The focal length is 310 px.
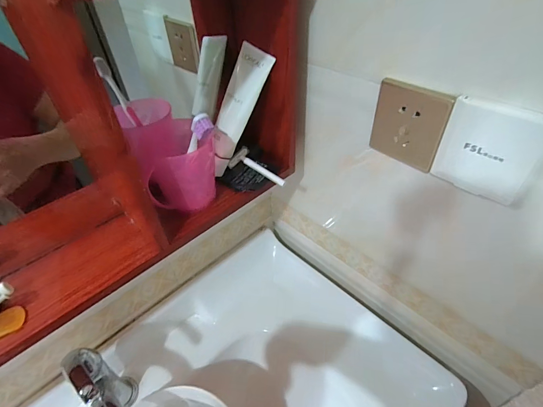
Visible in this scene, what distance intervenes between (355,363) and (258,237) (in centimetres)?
31.8

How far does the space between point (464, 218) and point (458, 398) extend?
30.7 centimetres

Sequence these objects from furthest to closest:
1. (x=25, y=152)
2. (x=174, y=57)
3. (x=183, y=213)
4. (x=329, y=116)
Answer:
(x=174, y=57), (x=25, y=152), (x=329, y=116), (x=183, y=213)

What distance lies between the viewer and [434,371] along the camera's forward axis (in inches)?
20.43

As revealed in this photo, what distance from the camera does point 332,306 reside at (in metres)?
0.660

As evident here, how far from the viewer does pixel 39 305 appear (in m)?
0.336

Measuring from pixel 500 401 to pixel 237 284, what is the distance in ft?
1.622

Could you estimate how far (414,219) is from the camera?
17.30 inches

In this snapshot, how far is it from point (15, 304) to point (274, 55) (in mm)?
410

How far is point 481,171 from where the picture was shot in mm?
327

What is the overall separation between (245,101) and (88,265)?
11.27 inches

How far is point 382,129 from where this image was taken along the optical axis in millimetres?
395

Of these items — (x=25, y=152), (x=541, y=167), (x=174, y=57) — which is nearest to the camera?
(x=541, y=167)

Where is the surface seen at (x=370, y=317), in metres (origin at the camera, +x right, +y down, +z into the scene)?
(0.195, 0.222, 0.615)

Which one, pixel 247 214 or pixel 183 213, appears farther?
pixel 247 214

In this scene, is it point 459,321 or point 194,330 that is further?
point 194,330

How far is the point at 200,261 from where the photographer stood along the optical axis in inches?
24.81

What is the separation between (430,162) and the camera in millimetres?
367

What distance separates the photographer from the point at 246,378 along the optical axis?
2.042 ft

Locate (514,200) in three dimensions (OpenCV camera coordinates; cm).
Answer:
(24.9, -0.3, 32.2)

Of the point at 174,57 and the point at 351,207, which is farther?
the point at 174,57

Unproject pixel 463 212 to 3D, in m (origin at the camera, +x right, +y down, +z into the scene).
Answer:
(0.229, 0.011, 0.375)

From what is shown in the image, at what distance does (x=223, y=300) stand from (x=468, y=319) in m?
0.439
